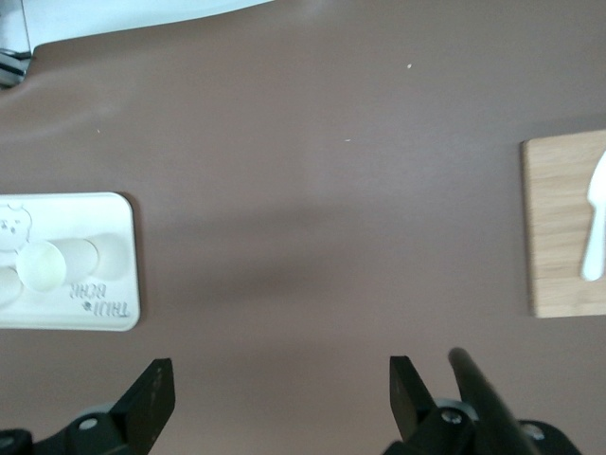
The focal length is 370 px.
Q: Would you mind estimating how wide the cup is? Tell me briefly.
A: Around 6.2 cm, I'd say.
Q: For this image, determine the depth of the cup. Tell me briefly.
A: About 51.3 cm.
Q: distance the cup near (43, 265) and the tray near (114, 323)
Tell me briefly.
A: About 14.0 cm apart.
